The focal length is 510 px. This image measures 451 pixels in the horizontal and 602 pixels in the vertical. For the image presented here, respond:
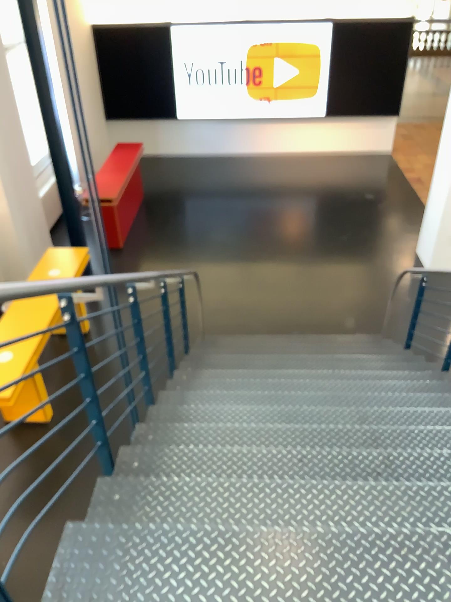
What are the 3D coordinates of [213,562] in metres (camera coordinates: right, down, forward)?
(-0.03, 0.79, 1.50)

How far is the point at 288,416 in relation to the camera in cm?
280

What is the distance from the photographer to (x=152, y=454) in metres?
2.30

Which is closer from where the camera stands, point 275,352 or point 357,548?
point 357,548

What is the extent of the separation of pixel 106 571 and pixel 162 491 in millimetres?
455

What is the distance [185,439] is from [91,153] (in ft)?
4.58

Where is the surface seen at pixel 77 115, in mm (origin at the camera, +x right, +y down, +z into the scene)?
(-610, -744, 2109)

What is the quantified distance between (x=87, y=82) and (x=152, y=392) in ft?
6.53

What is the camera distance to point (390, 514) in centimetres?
171

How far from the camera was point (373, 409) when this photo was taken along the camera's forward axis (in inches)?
114

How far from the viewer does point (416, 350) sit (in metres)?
4.72

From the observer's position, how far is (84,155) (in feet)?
7.18

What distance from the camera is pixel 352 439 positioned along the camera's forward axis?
95.5 inches

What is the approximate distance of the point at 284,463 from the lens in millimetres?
2174

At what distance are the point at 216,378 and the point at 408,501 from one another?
2.13 m

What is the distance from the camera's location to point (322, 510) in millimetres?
1752

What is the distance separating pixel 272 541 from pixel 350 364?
279 centimetres

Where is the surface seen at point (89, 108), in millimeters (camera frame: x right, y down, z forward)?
(-565, -778, 2123)

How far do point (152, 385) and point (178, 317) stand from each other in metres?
0.97
